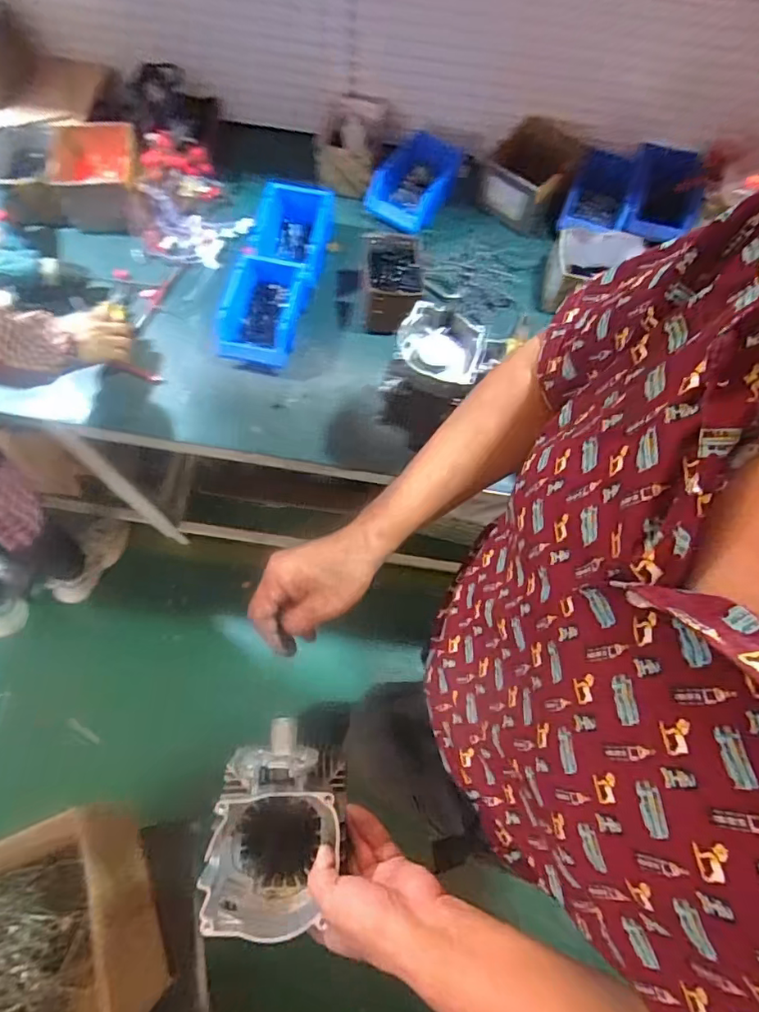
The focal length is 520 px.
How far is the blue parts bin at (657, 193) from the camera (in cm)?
97.4
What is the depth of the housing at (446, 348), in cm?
71.7
